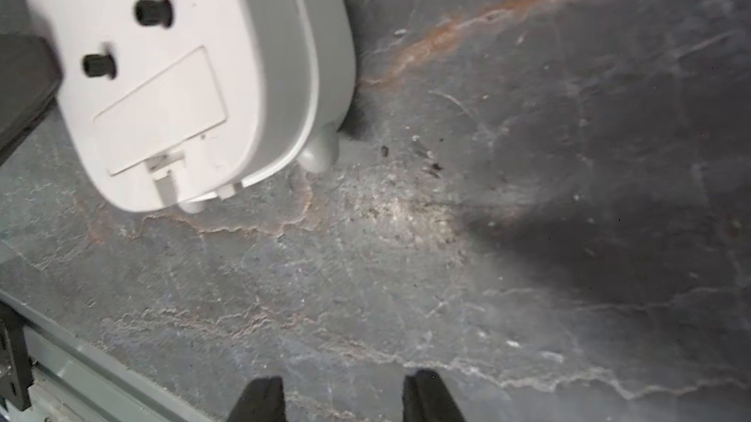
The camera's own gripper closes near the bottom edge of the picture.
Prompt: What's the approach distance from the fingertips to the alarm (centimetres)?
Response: About 5.4 cm.

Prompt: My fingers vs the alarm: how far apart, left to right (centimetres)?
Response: 3.9 cm to the left.

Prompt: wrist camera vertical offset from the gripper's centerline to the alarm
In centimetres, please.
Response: 6.2 cm up.

